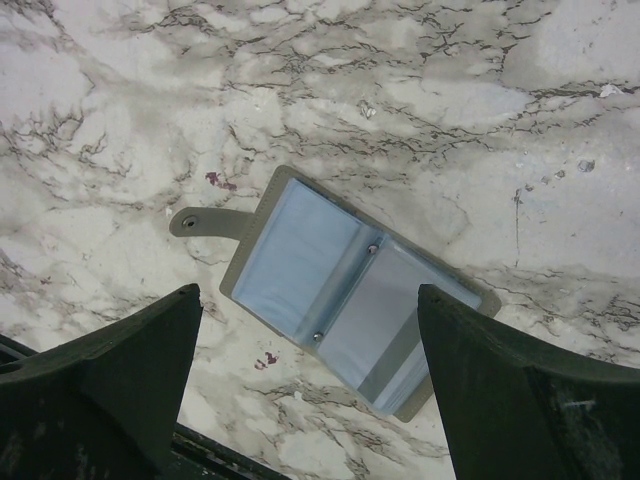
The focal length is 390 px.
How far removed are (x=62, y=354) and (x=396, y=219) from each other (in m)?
0.189

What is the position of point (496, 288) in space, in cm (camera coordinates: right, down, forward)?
(10.1, 2.7, 22.8)

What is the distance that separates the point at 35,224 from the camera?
33.6cm

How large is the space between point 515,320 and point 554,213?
65 mm

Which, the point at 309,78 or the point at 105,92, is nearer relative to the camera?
the point at 309,78

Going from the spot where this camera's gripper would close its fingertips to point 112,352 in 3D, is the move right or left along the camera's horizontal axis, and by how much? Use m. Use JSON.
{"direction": "left", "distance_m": 0.042}

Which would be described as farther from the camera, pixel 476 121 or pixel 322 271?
pixel 322 271

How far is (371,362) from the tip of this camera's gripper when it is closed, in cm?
11.2

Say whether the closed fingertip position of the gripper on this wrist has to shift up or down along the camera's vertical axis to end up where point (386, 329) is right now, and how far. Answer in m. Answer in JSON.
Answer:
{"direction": "down", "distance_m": 0.032}

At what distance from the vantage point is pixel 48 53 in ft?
0.972

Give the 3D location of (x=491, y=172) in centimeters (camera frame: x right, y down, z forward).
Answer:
(9.4, -3.9, 21.8)

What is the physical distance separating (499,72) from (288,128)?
12.5 cm

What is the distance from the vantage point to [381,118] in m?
0.231

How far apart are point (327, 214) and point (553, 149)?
129 mm

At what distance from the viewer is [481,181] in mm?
220

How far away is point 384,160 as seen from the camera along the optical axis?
0.770ft

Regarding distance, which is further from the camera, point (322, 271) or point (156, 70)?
point (156, 70)

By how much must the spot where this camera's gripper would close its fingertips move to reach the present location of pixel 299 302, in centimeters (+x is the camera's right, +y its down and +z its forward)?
(-1.0, 1.9, 10.7)

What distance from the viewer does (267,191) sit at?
10.31 inches

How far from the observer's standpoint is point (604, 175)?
202mm

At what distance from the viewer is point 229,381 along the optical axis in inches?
11.92

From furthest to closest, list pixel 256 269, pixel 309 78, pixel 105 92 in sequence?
pixel 105 92 > pixel 256 269 > pixel 309 78

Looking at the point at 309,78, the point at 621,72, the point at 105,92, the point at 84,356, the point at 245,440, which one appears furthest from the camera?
the point at 245,440

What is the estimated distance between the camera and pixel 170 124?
0.275 m

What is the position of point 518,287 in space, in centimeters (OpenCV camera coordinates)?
(11.3, 2.6, 22.5)

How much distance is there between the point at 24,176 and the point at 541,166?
1.279 ft

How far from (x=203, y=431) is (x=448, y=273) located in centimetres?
23.8
